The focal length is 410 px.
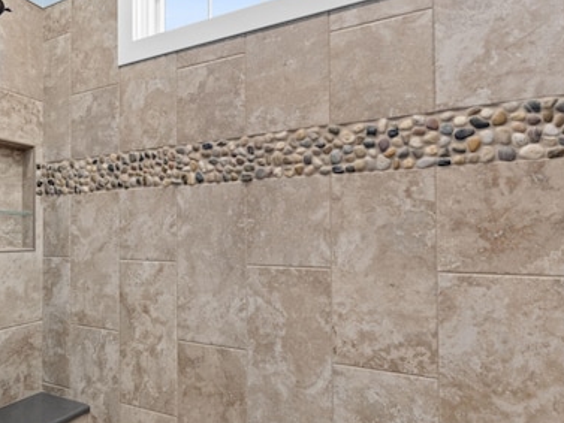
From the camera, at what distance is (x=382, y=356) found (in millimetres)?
1204

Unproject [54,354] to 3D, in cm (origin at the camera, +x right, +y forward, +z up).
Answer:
(-105, 173, -66)

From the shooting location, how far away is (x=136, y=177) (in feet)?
5.23

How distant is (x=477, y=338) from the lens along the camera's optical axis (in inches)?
44.1

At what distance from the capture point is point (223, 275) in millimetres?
1416

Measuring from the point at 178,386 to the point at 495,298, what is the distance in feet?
3.56

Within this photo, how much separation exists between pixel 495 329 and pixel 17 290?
5.94 feet

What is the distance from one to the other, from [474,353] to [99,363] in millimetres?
1401

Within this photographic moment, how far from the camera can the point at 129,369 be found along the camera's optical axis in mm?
1555

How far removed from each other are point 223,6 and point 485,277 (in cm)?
132

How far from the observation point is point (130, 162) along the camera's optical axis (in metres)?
1.61

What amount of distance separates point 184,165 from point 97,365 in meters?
0.94

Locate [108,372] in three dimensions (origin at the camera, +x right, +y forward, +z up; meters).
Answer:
(-0.73, 1.60, -0.68)

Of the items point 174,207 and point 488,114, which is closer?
point 488,114

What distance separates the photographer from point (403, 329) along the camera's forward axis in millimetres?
1190

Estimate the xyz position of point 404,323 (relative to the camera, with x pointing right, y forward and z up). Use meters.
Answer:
(0.34, 1.19, -0.32)

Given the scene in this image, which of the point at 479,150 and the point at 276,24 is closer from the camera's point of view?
the point at 479,150

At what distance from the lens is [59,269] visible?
175cm

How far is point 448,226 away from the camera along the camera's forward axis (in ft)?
3.83

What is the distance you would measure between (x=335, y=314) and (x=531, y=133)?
2.30ft
